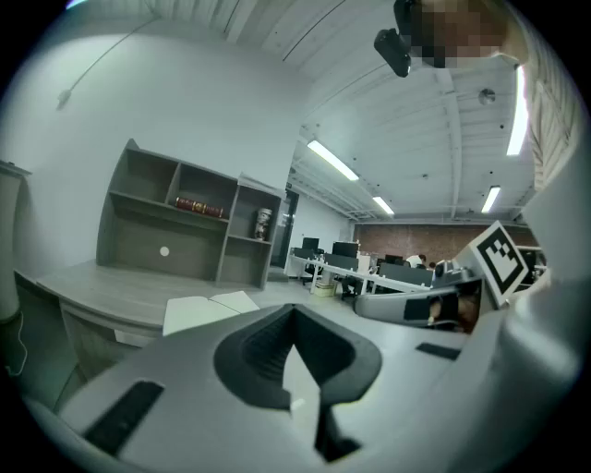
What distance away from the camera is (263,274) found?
775 millimetres

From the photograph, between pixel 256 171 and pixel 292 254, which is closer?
pixel 256 171

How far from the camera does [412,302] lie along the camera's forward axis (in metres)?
0.094

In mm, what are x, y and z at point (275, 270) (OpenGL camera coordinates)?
(-504, -898, -3629)

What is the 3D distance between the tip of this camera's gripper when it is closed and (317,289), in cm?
320.0

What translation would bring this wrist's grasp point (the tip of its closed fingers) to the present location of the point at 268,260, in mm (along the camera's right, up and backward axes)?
(-156, -79, -658)

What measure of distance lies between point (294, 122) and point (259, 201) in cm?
78.9

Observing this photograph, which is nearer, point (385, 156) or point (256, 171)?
point (256, 171)

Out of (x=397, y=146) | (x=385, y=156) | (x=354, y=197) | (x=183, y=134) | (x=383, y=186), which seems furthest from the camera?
(x=354, y=197)

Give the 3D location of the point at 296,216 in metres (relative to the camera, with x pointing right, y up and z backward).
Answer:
(0.065, 0.573, -3.975)

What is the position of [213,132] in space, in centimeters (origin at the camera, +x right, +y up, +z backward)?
(-48.6, 62.7, -65.5)

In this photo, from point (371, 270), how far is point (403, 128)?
2.328 meters

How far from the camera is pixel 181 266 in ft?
2.013

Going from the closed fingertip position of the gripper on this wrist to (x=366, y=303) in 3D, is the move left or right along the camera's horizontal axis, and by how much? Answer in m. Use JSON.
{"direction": "right", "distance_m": 0.064}

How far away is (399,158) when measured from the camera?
2.000 meters

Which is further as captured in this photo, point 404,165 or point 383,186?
point 383,186

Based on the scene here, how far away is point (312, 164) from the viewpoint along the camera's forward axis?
2.854 meters

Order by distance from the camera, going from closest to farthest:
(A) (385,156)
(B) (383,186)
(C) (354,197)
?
(A) (385,156)
(B) (383,186)
(C) (354,197)

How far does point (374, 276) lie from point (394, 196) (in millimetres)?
2675

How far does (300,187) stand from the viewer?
368.2cm

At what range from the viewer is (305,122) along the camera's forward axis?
71.40 inches

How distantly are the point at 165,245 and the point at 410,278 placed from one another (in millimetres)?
2687

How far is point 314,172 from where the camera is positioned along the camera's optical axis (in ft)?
10.115

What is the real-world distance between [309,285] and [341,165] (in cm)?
290.7

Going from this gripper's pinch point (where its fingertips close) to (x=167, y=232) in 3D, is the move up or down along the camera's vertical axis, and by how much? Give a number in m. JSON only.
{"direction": "up", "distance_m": 0.075}

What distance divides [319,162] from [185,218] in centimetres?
277.7

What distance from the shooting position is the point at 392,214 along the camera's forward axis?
435.8cm
